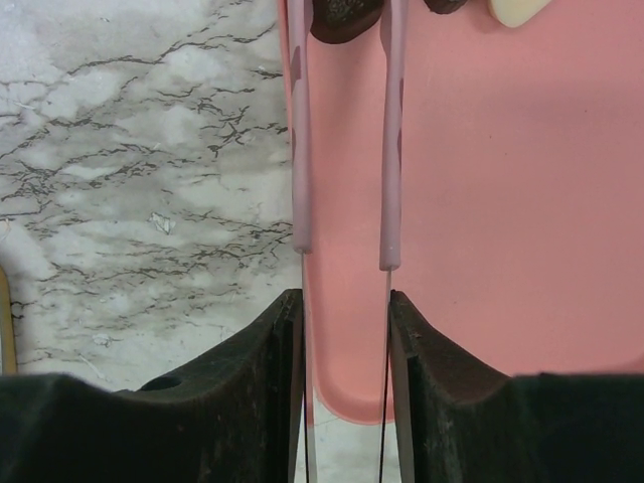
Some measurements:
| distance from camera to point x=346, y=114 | 19.6 centimeters |
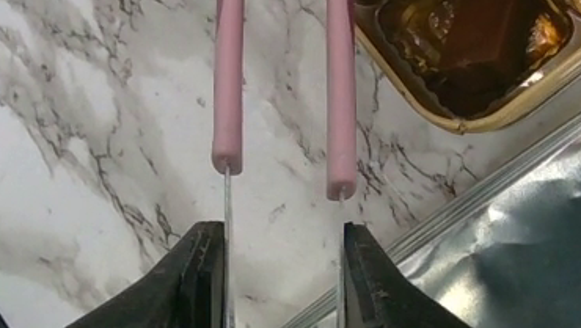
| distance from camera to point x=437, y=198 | 24.3 centimeters |
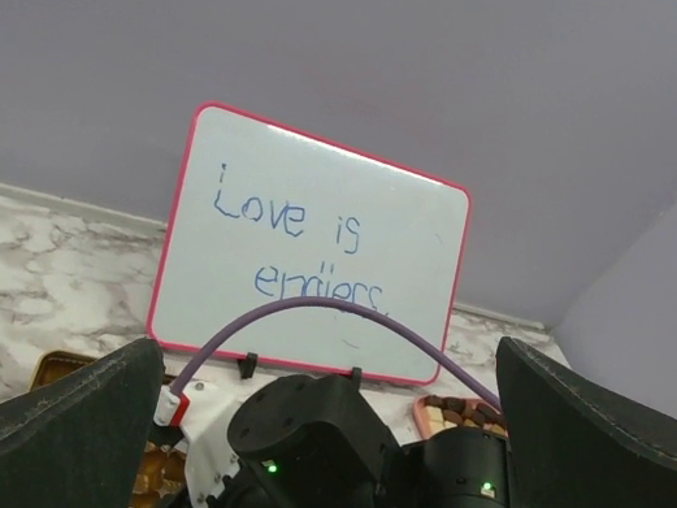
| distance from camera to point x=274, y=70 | 75.3 centimeters |
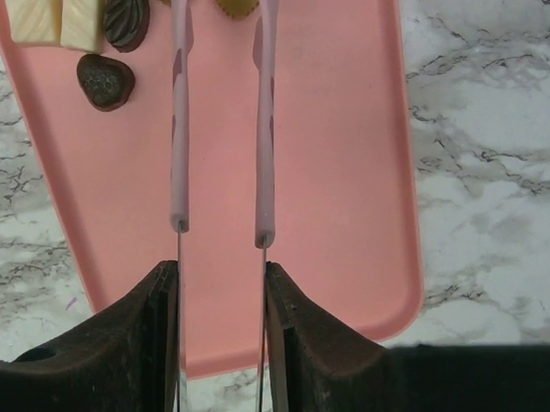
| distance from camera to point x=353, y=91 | 26.7 centimeters |
